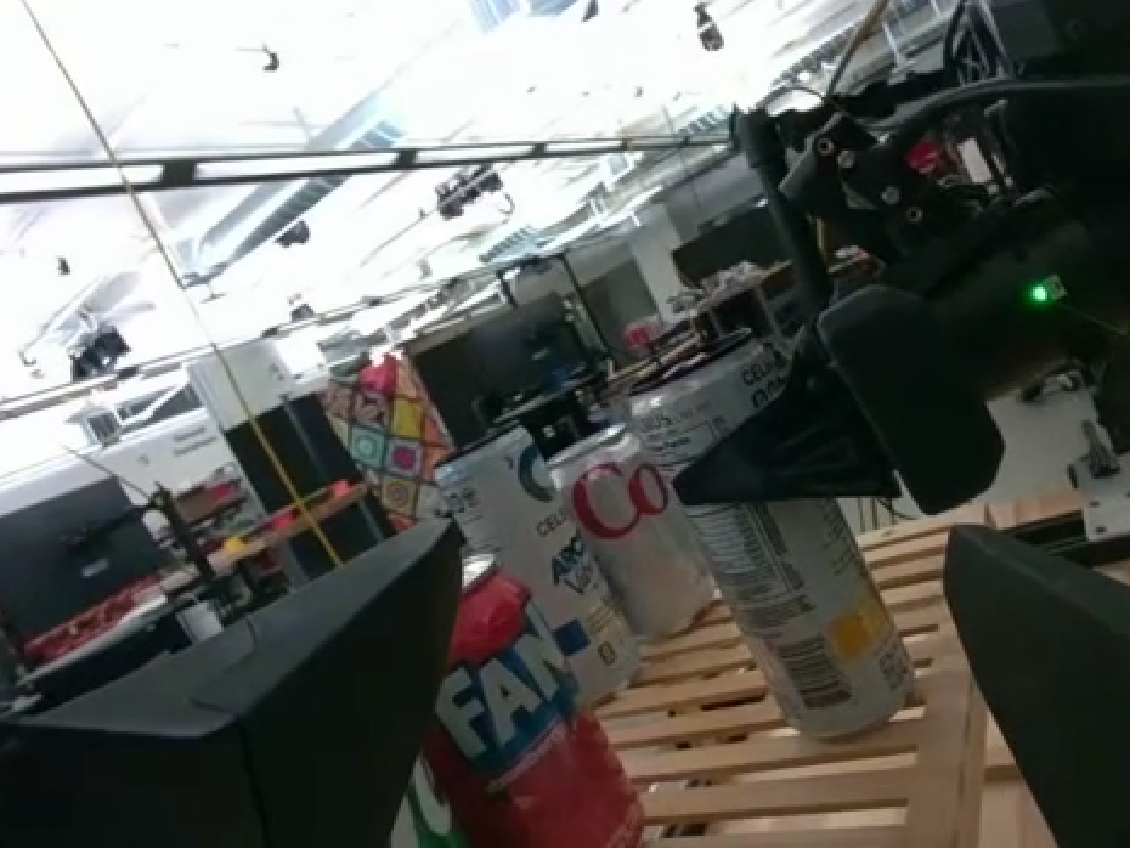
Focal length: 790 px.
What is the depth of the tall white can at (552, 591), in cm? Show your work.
Real size ≈ 14.9 cm
Endpoints: (476, 446), (606, 693)
Size in pixels = sqrt((606 - 476)^2 + (693 - 446)^2) = 279 px
Depth = focal length * real size / size in pixels = 790 * 14.9 / 279 = 42.2 cm
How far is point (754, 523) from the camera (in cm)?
27.6
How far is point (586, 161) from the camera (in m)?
5.257
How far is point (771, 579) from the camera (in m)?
0.279
